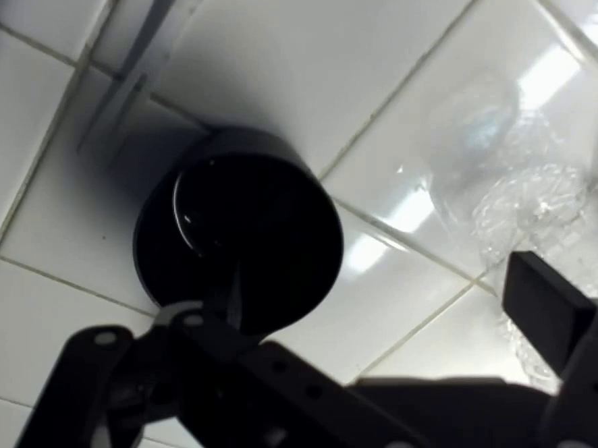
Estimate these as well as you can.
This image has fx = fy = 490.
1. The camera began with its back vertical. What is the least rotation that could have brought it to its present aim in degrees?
51
